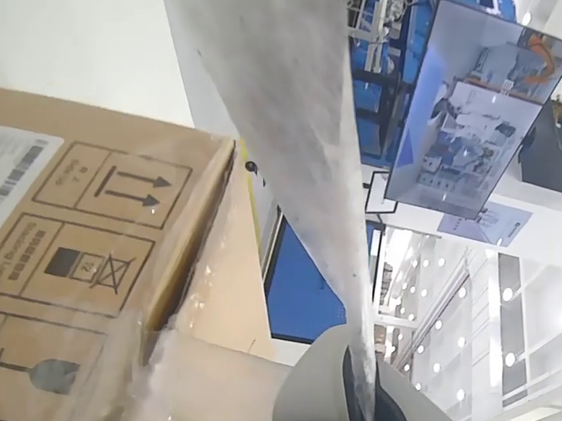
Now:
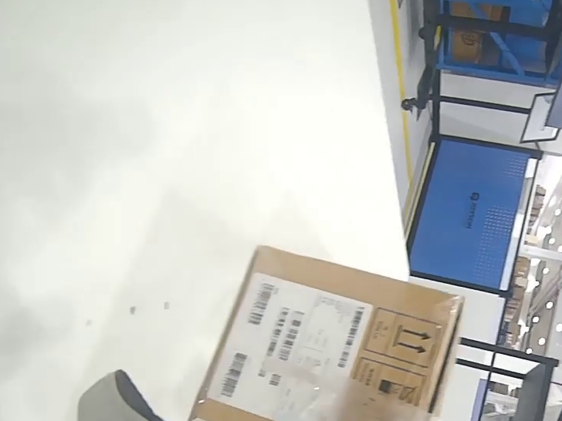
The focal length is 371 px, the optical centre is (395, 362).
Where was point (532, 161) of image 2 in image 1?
[376, 233]
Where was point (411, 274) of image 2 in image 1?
[264, 335]
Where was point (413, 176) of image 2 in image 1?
[263, 236]
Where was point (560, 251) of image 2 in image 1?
[411, 319]
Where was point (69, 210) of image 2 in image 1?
out of view
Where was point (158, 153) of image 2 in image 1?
out of view
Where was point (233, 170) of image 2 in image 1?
out of view
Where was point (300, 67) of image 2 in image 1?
out of view
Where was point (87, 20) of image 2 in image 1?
out of view
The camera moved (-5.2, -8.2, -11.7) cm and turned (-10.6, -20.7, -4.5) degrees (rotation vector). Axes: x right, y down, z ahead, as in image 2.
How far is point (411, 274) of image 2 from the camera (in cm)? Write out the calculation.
Match in image 1: (264, 335)
Lens distortion: small
Without the rotation = (264, 335) rotated by (10.6, 20.7, 4.5) degrees = (407, 262)
Disparity in y = 262 - 274 = -12 px
Pixels from centre = 262 - 362 = -100 px
Depth = (focal length * move down - pixels from centre * move ahead) / disparity = (371 * (-8.2) - (-100) * (-11.7)) / (-12) = (-3042.2 - 1170) / (-12) = -4212.2 / (-12) = 351.0 cm
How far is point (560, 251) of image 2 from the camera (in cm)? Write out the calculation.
Match in image 1: (411, 319)
Lens distortion: small
Without the rotation = (411, 319) rotated by (10.6, 20.7, 4.5) degrees = (565, 246)
Disparity in x = 565 - 560 = 5 px, too small to triangulate
Depth by eye ≈ 534.0 cm
